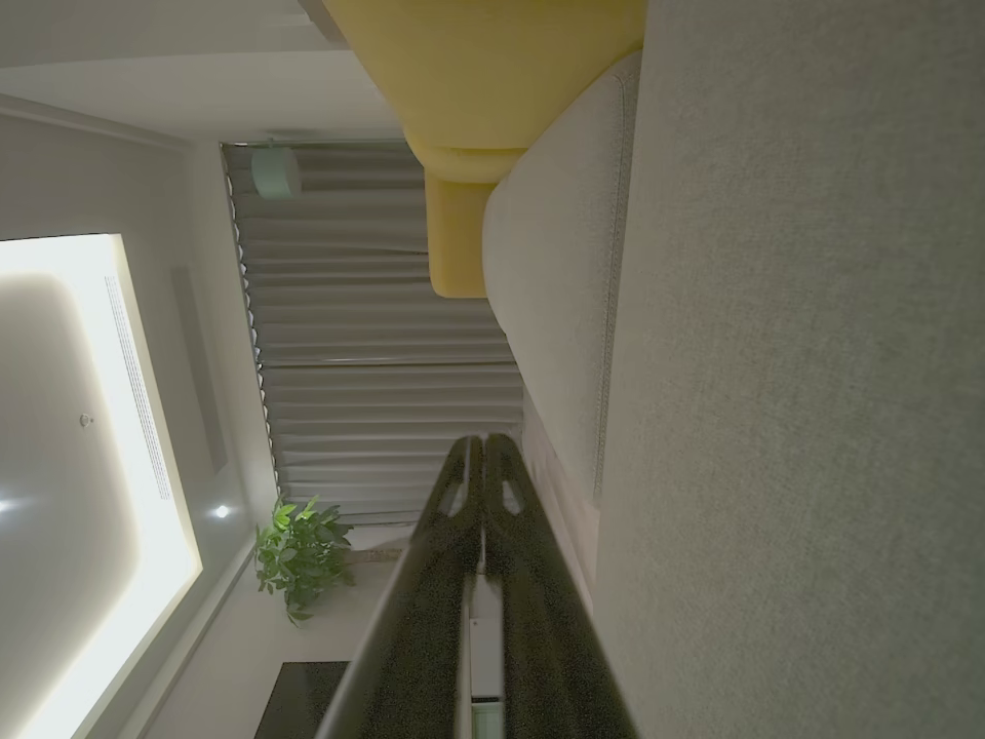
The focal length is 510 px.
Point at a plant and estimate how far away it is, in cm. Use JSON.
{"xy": [299, 554], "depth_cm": 338.8}
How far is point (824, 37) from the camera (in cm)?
16.0
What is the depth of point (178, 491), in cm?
329.8
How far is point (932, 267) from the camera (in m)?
0.127
